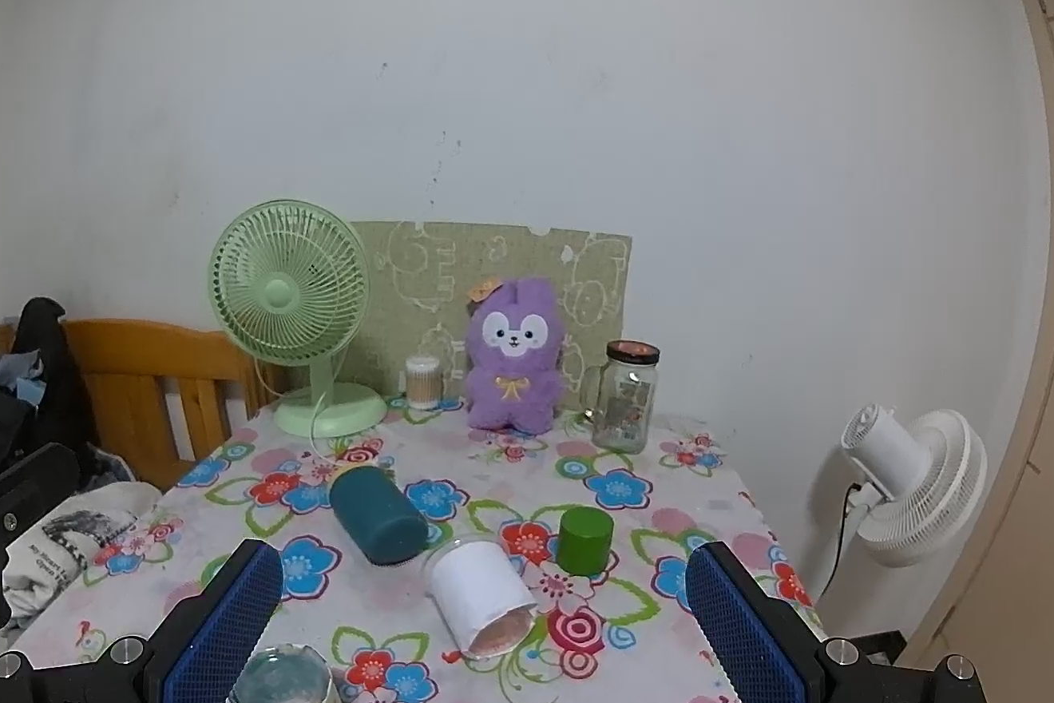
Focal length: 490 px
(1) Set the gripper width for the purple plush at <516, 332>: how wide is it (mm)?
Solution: approx. 128 mm
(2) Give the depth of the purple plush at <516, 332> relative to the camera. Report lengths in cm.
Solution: approx. 68.3 cm
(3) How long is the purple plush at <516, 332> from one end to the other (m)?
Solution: approx. 0.214 m
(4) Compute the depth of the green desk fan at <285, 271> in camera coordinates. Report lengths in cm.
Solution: approx. 54.3 cm
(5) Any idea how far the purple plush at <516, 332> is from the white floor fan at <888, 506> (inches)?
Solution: approx. 26.9 in
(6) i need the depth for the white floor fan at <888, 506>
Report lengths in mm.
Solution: approx. 594 mm
